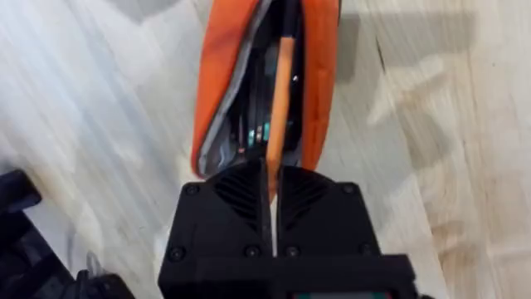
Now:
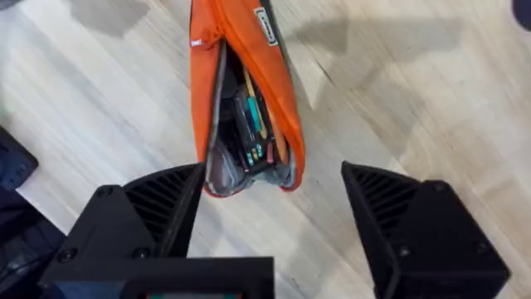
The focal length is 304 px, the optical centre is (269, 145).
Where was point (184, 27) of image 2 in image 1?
out of view
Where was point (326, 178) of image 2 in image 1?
hidden
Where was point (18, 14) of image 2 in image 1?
out of view
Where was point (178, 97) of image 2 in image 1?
[180, 27]
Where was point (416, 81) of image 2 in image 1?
[483, 108]
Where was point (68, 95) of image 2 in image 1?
out of view
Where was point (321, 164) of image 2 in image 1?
[331, 169]
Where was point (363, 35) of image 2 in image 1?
[448, 28]
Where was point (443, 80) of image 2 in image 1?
[515, 117]
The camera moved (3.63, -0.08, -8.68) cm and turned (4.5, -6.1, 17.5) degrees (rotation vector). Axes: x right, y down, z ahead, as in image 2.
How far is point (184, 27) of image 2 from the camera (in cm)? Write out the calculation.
In image 1: out of view, so can't triangulate
Depth ≈ 34.6 cm
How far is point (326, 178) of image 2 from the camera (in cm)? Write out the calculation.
In image 1: hidden, so can't triangulate
Depth ≈ 38.4 cm
